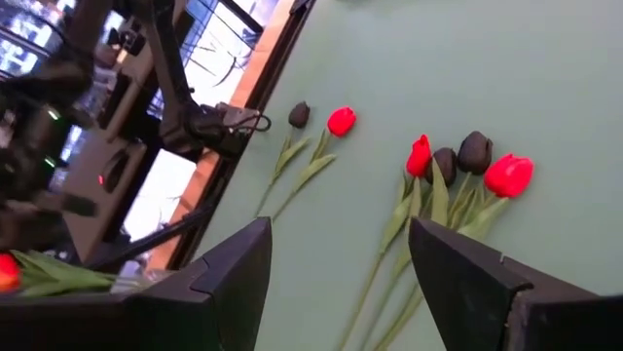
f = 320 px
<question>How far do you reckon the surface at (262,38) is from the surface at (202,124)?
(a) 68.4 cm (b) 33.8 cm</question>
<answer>(b) 33.8 cm</answer>
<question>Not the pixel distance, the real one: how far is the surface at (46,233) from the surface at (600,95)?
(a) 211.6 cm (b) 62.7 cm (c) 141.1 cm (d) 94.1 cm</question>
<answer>(b) 62.7 cm</answer>
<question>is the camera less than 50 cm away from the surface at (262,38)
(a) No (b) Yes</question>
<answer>(a) No</answer>
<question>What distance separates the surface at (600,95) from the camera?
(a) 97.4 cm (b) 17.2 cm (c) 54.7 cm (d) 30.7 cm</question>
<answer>(d) 30.7 cm</answer>
